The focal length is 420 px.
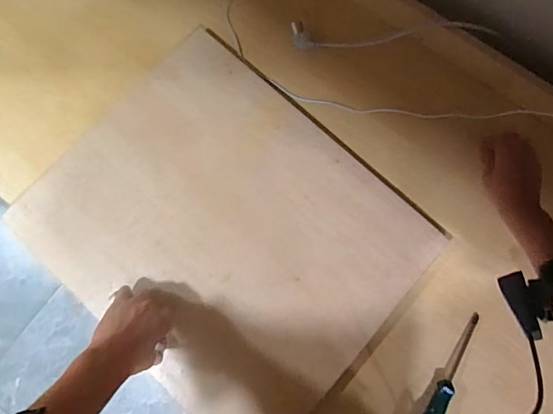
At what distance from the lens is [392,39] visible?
1.982ft

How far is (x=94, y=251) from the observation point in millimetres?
603

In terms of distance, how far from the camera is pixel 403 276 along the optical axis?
583mm

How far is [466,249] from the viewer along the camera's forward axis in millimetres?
587

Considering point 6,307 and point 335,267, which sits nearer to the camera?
point 335,267

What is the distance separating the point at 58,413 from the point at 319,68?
0.535m

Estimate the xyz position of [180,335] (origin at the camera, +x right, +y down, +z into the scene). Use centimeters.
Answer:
(-12.6, 16.9, 58.2)

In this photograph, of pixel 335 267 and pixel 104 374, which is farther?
pixel 335 267

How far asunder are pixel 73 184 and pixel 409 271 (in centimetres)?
49.7

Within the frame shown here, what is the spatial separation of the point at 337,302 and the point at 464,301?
179 millimetres

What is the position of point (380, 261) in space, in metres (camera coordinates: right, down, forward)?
(0.147, 0.074, 0.586)

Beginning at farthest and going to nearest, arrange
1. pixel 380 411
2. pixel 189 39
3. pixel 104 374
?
pixel 189 39, pixel 380 411, pixel 104 374

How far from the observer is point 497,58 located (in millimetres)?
571

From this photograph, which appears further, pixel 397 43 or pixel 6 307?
pixel 6 307

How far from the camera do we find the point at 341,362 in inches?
22.22

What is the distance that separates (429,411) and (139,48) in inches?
26.09

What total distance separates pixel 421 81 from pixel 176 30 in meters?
0.396

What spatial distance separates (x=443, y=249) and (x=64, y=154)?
1.863 ft

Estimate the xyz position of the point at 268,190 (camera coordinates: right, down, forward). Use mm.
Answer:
(-10, -26, 600)

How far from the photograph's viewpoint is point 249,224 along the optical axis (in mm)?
595

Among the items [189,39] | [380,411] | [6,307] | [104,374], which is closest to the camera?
[104,374]

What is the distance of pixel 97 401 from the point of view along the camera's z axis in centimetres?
43.5

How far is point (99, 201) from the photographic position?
610 mm
